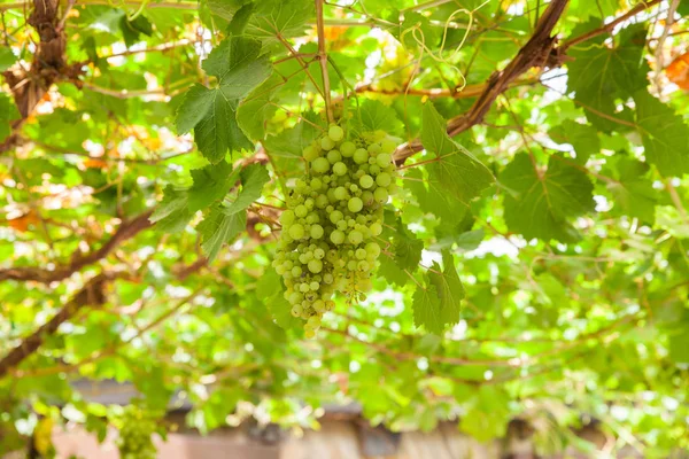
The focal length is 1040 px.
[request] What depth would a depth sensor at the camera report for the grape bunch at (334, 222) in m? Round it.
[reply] 0.98 meters
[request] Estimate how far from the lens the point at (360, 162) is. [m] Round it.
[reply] 0.99 meters
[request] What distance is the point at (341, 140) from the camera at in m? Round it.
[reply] 1.00 meters
